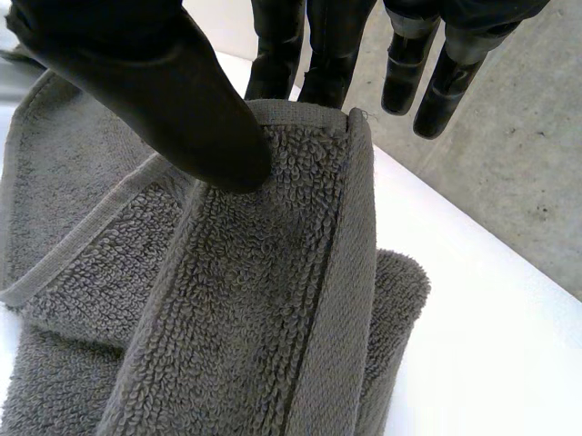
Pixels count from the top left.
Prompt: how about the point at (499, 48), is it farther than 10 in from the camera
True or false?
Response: True

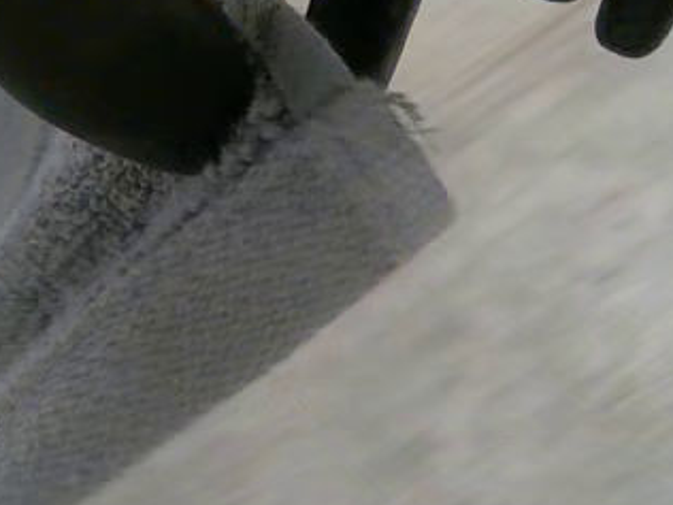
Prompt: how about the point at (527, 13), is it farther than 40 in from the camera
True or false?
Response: False

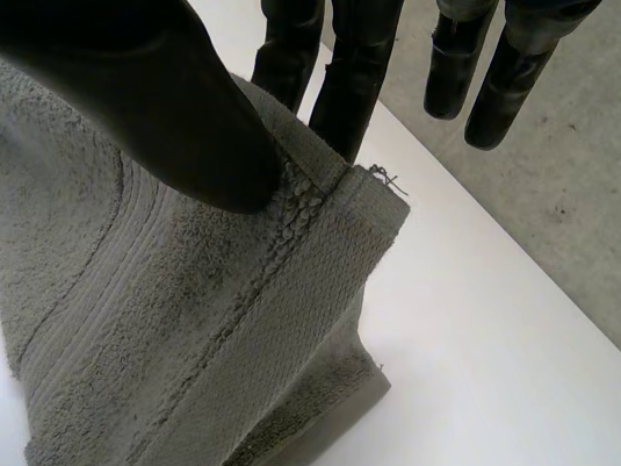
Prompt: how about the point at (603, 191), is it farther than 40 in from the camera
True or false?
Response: False

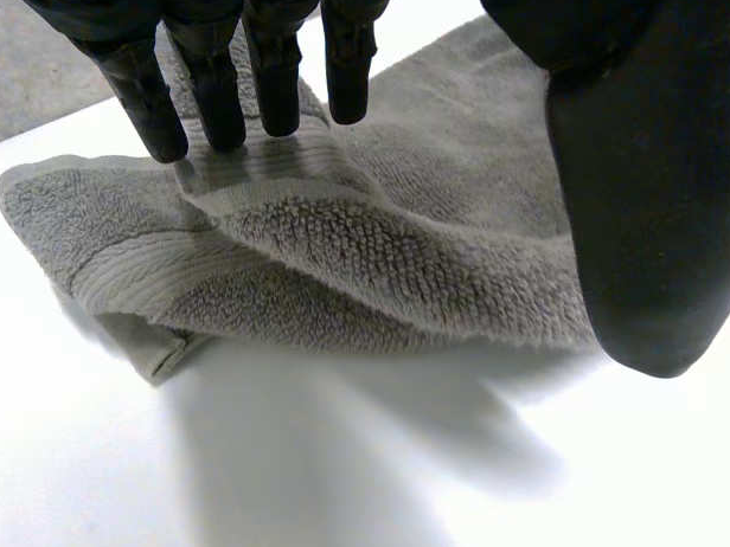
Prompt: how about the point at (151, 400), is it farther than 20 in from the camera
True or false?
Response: False

